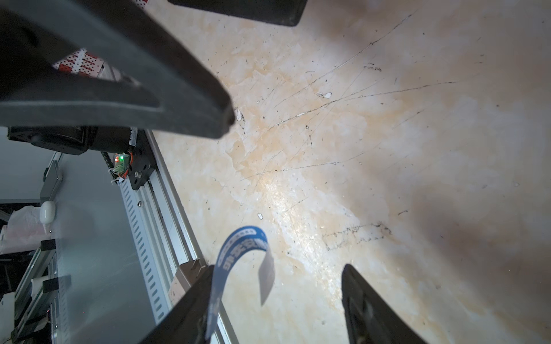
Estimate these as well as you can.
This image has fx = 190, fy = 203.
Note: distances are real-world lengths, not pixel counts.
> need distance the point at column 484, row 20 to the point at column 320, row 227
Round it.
Estimated: 20 cm.
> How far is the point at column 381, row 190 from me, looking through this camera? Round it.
17 cm from the camera.
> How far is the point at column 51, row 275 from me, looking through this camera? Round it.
Estimated at 56 cm.
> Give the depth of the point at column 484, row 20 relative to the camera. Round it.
Roughly 14 cm from the viewpoint.
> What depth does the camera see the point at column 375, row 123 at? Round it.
That's 17 cm.
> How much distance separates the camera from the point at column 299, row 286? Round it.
Approximately 19 cm.
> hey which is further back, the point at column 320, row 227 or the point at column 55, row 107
The point at column 320, row 227 is the more distant one.
